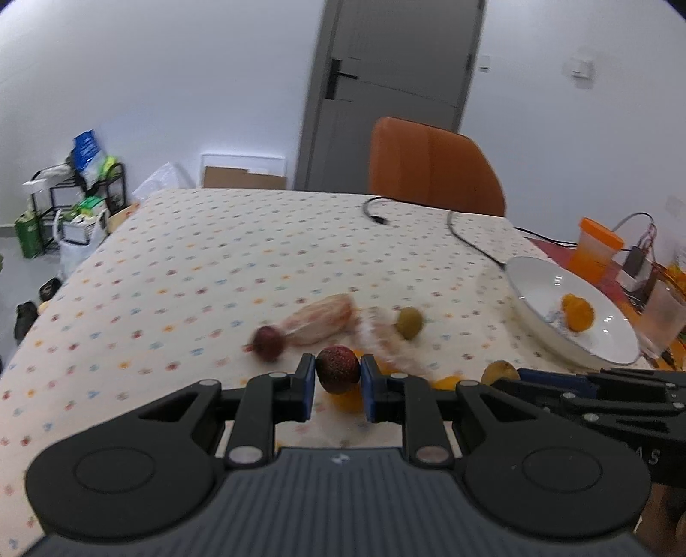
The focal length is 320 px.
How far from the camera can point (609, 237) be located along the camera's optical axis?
40.7 cm

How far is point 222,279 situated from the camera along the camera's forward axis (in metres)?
0.285

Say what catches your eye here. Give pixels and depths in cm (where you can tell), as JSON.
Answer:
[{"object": "orange cup", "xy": [596, 251], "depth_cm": 43.5}, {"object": "green fruit", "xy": [410, 322], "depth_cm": 25.4}, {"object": "white bowl", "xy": [540, 296], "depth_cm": 35.8}, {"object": "clear glass", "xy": [663, 319]}, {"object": "black cable", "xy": [463, 240]}, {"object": "dark red round fruit", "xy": [338, 369], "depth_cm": 13.8}]

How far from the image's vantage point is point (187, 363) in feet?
0.646

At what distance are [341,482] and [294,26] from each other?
177.3 cm

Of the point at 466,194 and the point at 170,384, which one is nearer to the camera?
the point at 170,384

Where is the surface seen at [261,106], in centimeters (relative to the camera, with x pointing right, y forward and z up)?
(-40.1, 141.5, 92.4)

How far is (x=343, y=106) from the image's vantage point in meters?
1.482

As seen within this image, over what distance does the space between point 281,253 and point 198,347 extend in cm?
15.8

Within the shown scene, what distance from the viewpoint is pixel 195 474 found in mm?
50

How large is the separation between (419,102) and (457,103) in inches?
9.60

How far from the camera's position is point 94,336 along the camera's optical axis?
0.626ft

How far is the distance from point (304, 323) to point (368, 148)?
1.615 meters

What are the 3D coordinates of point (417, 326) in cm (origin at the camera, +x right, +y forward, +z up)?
(6.4, 25.6, -3.3)

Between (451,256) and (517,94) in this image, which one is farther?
(517,94)

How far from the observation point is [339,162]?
1652 mm

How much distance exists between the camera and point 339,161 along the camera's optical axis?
64.95 inches

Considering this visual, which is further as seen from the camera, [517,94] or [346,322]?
[517,94]
